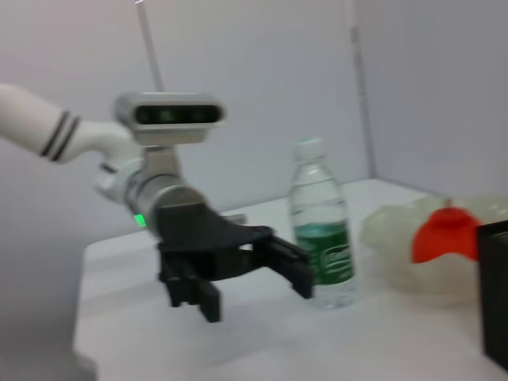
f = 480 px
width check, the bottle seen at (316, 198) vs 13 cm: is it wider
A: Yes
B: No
B

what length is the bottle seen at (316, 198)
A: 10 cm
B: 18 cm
B

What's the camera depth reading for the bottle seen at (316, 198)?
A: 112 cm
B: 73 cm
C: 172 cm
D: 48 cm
D

